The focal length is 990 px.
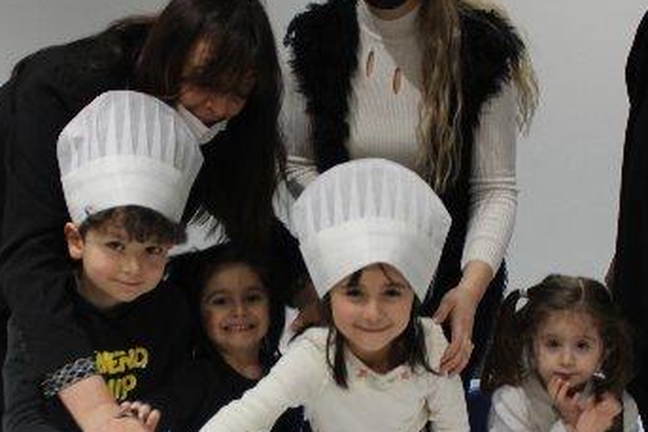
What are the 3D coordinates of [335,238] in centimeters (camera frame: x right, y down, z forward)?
(2, 4, 150)

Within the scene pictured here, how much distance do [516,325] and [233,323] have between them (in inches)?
21.7

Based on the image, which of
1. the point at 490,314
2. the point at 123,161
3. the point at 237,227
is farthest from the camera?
the point at 490,314

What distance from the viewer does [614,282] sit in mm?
2164

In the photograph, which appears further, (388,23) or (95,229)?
(388,23)

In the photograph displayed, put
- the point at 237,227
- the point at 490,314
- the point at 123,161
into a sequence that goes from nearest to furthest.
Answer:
the point at 123,161
the point at 237,227
the point at 490,314

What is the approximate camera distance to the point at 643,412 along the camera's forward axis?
2103 millimetres

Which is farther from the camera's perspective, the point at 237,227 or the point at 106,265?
the point at 237,227

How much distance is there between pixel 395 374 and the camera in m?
1.62

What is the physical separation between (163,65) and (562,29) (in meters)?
2.38

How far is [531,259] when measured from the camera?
12.6 ft

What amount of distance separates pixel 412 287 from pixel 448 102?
0.46 meters

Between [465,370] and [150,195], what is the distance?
854mm

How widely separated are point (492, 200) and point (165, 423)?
29.6 inches

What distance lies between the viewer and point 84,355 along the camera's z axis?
143cm

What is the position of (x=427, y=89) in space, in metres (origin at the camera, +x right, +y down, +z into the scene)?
(0.19, -0.23, 1.87)

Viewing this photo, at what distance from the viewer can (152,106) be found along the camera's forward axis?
4.80 feet

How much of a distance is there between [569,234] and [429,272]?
2415 mm

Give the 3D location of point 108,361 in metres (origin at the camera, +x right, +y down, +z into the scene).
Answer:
(-0.36, 0.24, 1.61)

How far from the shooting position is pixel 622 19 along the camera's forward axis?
143 inches

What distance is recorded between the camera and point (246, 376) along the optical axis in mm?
1861

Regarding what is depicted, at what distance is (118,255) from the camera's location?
1.48m

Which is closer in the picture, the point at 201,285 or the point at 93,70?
the point at 93,70
